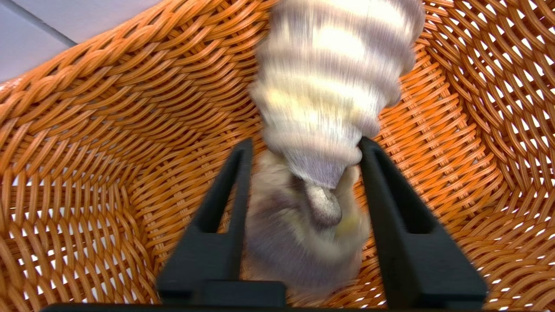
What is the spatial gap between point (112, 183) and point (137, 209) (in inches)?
0.93

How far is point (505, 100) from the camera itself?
157mm

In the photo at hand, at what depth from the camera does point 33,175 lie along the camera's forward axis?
0.475 ft

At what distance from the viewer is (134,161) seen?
187mm

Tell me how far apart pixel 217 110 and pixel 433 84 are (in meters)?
0.143

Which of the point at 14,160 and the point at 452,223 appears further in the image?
the point at 452,223

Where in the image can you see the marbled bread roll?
(329, 78)

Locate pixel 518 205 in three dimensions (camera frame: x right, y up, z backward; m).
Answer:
(0.136, -0.027, -0.158)

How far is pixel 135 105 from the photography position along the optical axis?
153 millimetres

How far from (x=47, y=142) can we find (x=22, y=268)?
6.1cm

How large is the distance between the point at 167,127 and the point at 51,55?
67 millimetres

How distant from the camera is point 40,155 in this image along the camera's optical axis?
14.3cm

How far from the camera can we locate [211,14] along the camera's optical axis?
129 millimetres

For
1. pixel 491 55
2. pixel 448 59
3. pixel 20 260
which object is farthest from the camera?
pixel 448 59

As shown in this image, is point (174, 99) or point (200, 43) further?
point (174, 99)

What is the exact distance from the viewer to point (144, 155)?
187 mm

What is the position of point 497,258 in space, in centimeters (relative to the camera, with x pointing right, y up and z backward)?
(10.5, -4.9, -13.4)

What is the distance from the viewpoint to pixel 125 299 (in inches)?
6.30
